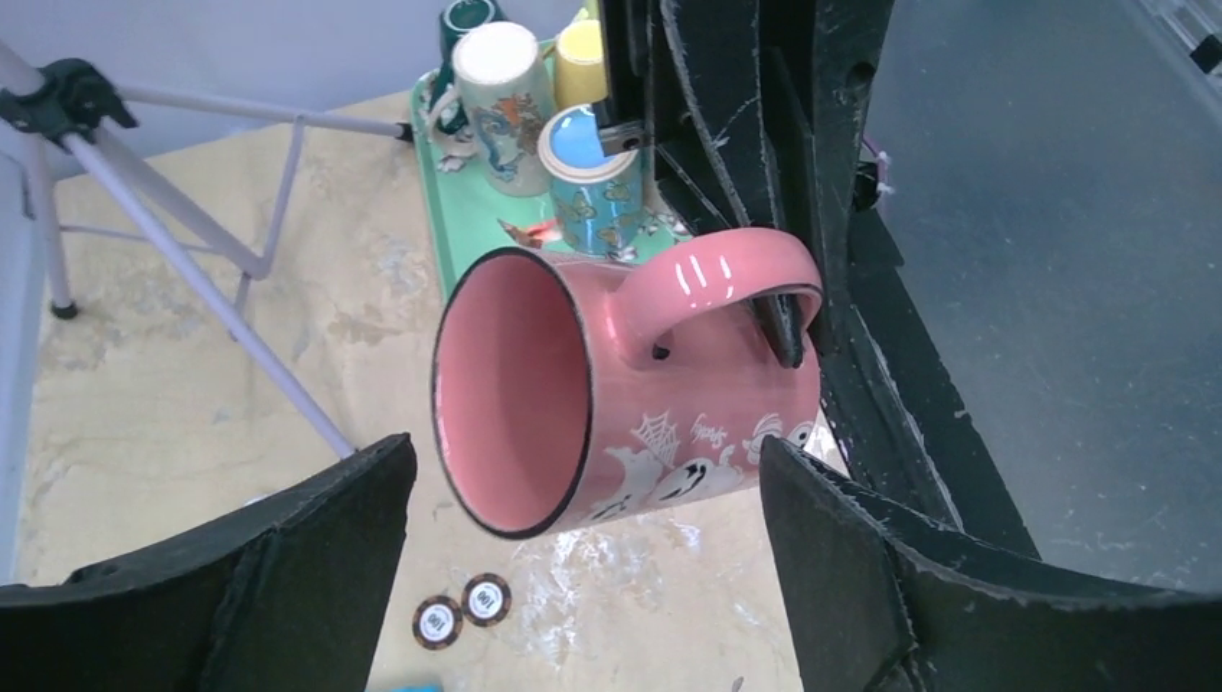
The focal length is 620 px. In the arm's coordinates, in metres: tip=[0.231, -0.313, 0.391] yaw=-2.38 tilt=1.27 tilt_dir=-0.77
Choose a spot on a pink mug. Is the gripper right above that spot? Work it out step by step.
Pink mug: pixel (617, 392)
Where the gripper would land: (590, 458)
Error right in the picture ≈ 0.007 m
Error up in the picture ≈ 0.015 m
Picture right, in the arm's axes = (cos(yaw), sin(yaw)) = (cos(-2.38), sin(-2.38)) = (-0.724, -0.690)
Picture up, in the arm's axes = (-sin(yaw), cos(yaw)) = (0.690, -0.724)
Move = error right * picture right + error up * picture up = 0.007 * (-0.724, -0.690) + 0.015 * (0.690, -0.724) = (0.005, -0.016) m
Target = tip + move = (0.231, -0.313) + (0.005, -0.016) = (0.236, -0.329) m
Length of the move = sqrt(0.005^2 + (-0.016)^2) = 0.017 m
Lined up (within 0.02 m)? 0.017 < 0.02, so yes
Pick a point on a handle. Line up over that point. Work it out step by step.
Handle: pixel (735, 265)
Where the gripper would land: (590, 458)
Error right in the picture ≈ 0.037 m
Error up in the picture ≈ 0.038 m
Picture right, in the arm's axes = (cos(yaw), sin(yaw)) = (cos(-2.38), sin(-2.38)) = (-0.724, -0.690)
Picture up, in the arm's axes = (-sin(yaw), cos(yaw)) = (0.690, -0.724)
Move = error right * picture right + error up * picture up = 0.037 * (-0.724, -0.690) + 0.038 * (0.690, -0.724) = (-0.001, -0.053) m
Target = tip + move = (0.231, -0.313) + (-0.001, -0.053) = (0.230, -0.366) m
Length of the move = sqrt((-0.001)^2 + (-0.053)^2) = 0.053 m
Lined up to begin with (within 0.02 m)? 0.053 >= 0.02, so no
